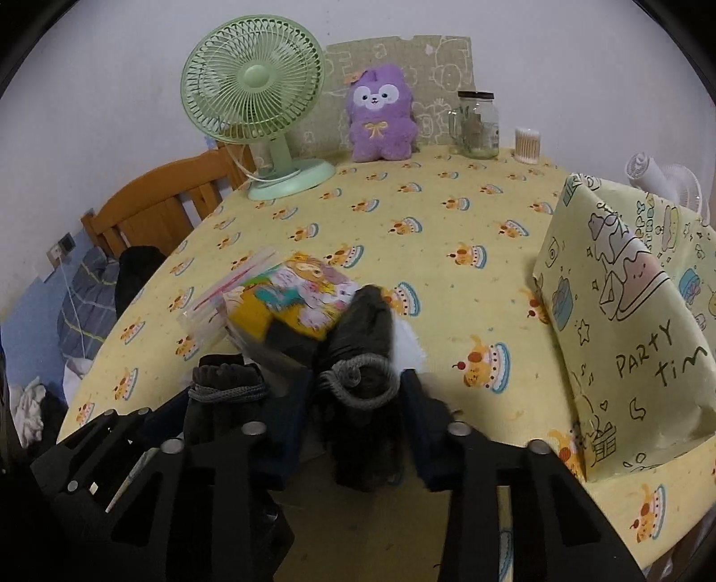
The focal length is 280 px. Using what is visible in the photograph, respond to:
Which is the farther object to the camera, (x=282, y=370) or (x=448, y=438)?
(x=282, y=370)

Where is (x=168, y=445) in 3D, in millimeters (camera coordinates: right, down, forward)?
(-56, 42, 61)

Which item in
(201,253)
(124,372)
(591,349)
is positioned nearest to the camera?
(591,349)

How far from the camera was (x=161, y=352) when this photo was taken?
213 mm

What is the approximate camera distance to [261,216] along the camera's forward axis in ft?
1.270

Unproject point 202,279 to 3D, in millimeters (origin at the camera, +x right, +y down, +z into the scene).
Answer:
(-181, -32, 288)

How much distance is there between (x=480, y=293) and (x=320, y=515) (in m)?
0.186

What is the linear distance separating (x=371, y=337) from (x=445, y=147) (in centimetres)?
57.8

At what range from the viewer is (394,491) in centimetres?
11.4

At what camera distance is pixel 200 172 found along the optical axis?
61.2 cm

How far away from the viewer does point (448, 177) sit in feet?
1.263

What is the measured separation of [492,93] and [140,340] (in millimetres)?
667

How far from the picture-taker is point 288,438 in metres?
0.074

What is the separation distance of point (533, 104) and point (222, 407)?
760mm

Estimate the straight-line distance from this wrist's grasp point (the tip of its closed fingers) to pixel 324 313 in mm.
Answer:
44

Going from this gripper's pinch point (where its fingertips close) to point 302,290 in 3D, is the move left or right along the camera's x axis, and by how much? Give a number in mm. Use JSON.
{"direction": "left", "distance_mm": 32}

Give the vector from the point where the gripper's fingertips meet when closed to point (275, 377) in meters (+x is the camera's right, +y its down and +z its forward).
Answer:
(-0.043, 0.000, 0.008)

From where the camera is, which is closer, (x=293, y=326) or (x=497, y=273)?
(x=293, y=326)

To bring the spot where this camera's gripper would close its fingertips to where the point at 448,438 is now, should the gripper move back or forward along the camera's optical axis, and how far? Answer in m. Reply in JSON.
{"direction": "back", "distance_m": 0.056}

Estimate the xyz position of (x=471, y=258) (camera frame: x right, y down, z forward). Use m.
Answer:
(0.105, -0.044, 0.231)

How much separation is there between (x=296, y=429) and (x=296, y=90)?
1.408 feet

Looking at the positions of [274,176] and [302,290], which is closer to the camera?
[302,290]

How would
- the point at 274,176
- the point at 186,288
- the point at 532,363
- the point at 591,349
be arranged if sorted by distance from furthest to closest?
the point at 274,176 > the point at 186,288 > the point at 532,363 > the point at 591,349

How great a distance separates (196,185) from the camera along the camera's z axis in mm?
641

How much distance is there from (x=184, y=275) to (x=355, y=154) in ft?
1.295

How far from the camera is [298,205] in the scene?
1.275 ft

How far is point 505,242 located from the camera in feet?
0.790
